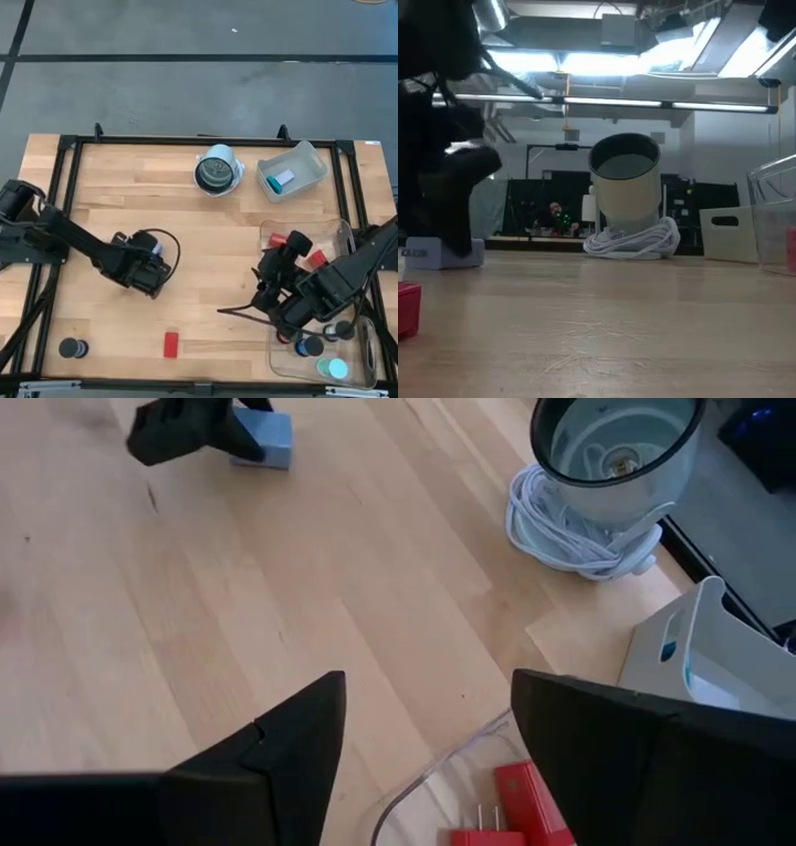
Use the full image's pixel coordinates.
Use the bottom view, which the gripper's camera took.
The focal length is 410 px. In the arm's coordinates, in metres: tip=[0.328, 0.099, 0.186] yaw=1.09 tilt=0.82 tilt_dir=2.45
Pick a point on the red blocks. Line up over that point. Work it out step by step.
Red blocks: pixel (528, 802)
Going straight down, the gripper lands at: (348, 764)
Gap right in the image ≈ 0.119 m
Gap up in the image ≈ -0.026 m
Image right, in the arm's axes = (cos(yaw), sin(yaw)) = (cos(1.09), sin(1.09)) = (0.462, 0.887)
Image up, in the arm's axes = (-sin(yaw), cos(yaw)) = (-0.887, 0.462)
Move = gap right · image right + gap up · image up = 0.119 · (0.462, 0.887) + (-0.026) · (-0.887, 0.462) = (0.078, 0.094) m
Goal = tip + move = (0.328, 0.099) + (0.078, 0.094) = (0.406, 0.193) m
Length of the move = √(0.078² + 0.094²) = 0.122 m
Lined up before the move (within 0.02 m)? 0.122 ≥ 0.02, so no
